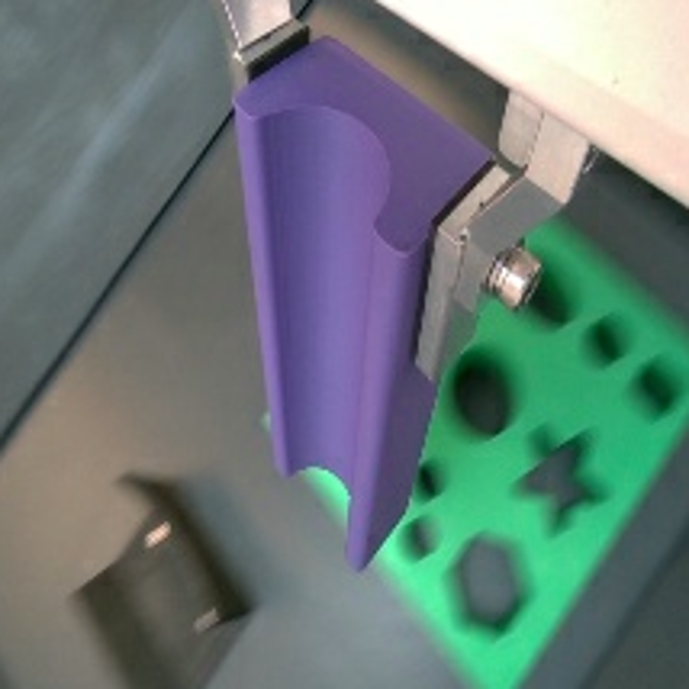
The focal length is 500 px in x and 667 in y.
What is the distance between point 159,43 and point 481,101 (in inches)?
12.40

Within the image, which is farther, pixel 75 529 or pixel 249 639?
pixel 75 529

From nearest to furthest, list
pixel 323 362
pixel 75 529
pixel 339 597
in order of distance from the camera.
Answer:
pixel 323 362 → pixel 339 597 → pixel 75 529

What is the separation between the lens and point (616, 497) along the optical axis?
340mm

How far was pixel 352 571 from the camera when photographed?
415 millimetres

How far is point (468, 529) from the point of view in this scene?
35.6 centimetres

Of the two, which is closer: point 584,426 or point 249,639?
point 584,426

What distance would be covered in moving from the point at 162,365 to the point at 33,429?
0.153 meters

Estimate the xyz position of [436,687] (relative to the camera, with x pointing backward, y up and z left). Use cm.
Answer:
(-38.5, -19.9, -7.1)

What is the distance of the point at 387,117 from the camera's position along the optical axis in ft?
0.416

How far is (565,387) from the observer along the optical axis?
0.361 metres

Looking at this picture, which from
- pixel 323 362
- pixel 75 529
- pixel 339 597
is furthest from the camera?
pixel 75 529

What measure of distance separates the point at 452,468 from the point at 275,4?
0.287m

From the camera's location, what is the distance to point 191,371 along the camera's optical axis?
0.484 metres

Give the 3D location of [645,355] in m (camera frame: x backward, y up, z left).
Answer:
(-0.354, -0.006, -0.210)

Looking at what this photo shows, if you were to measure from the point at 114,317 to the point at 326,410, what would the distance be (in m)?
0.389

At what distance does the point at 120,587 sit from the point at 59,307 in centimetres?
22.1

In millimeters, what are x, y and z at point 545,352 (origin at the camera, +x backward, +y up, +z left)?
(-368, -5, -146)

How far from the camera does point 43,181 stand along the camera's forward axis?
0.479 meters

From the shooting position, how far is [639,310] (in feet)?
1.181

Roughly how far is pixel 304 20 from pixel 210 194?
0.172 m

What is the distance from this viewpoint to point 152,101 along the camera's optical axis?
49.8 centimetres

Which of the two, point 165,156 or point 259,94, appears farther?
point 165,156
